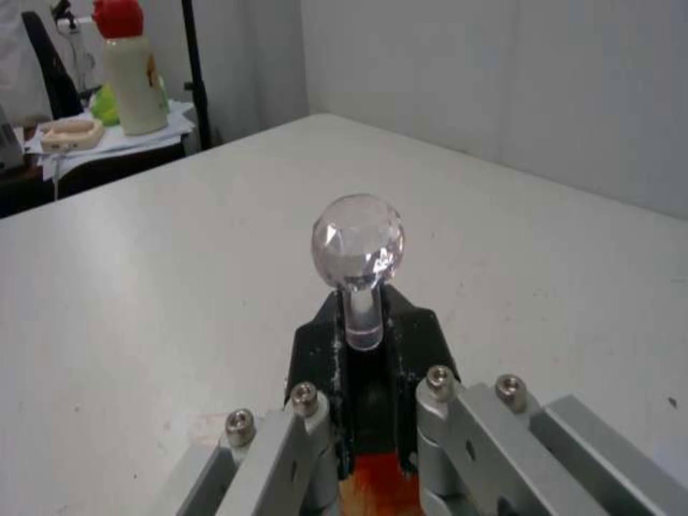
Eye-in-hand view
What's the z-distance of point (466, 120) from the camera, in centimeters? In this image, the depth of point (466, 120) is roughly 40.2 cm.
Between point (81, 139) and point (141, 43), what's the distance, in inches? Going straight from point (81, 139) to point (141, 43) covers 7.4 in.
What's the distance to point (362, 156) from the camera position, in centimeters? Point (362, 156) sits 43.2 cm from the camera.
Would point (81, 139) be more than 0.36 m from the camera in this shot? Yes.
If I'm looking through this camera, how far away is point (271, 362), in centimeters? The estimated depth of point (271, 362) from the camera is 21.3 cm.
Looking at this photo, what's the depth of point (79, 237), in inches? From the viewpoint of this photo, point (79, 237) is 13.4 in away.
